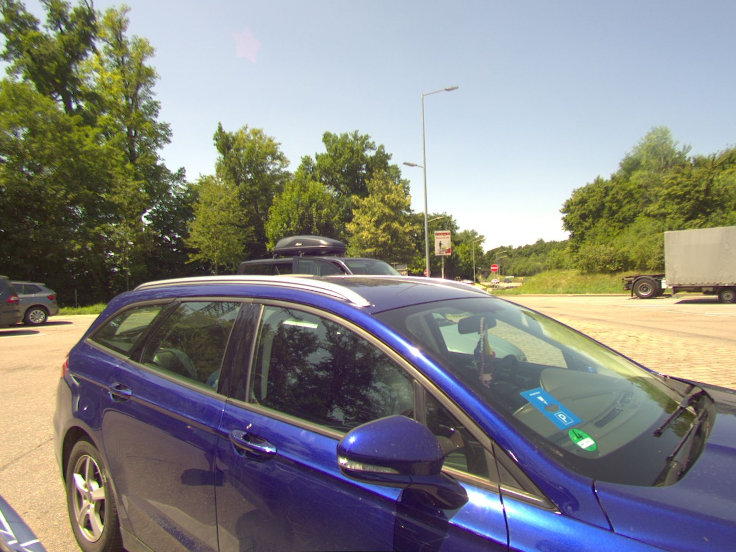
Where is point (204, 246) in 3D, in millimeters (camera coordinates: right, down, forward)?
(-11512, -2019, 31872)

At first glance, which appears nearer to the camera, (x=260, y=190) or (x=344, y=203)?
(x=260, y=190)

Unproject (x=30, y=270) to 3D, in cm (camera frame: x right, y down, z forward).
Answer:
(-1762, -26, 2352)

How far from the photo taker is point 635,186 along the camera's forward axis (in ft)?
157

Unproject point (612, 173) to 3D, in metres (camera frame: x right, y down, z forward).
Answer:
(26.36, -10.76, 50.12)

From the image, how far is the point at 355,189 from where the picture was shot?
235ft

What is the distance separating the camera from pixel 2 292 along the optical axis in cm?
1289

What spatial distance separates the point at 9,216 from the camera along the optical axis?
2561cm

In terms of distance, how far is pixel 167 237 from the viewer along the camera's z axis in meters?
41.3

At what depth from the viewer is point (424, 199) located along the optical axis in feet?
89.2

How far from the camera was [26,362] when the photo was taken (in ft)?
28.2

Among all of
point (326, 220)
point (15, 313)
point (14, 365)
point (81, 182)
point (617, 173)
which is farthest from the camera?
point (617, 173)

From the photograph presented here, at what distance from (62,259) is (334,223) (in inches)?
716

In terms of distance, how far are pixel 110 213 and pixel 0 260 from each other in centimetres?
799

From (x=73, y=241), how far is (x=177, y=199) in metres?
15.6

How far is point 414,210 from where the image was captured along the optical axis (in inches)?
965

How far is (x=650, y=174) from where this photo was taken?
43.8 meters

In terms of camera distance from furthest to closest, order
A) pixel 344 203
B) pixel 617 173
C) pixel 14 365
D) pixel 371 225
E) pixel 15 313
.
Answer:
pixel 344 203, pixel 617 173, pixel 371 225, pixel 15 313, pixel 14 365

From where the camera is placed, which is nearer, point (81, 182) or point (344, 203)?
point (81, 182)

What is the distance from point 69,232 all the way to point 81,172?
157 inches

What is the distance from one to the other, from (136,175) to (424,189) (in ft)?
73.2

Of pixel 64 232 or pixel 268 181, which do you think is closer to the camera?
pixel 64 232

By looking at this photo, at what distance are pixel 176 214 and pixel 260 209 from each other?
33.3ft
